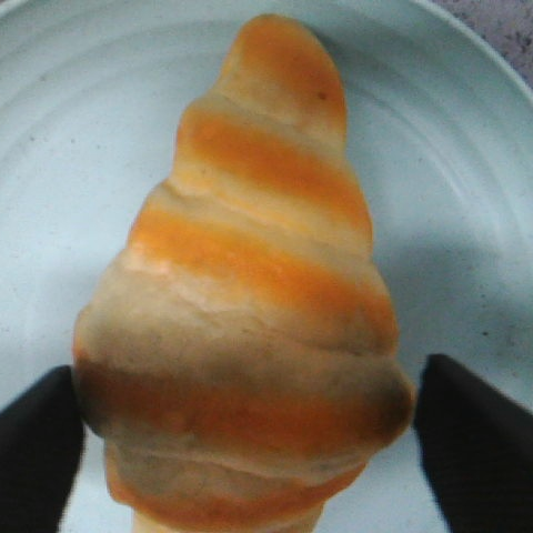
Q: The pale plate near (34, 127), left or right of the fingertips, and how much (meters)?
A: left 0.06 m
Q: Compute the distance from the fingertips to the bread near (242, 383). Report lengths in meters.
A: 0.01 m
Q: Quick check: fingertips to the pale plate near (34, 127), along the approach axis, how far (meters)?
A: 0.05 m
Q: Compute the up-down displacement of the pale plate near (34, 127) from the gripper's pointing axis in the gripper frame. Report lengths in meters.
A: up 0.05 m
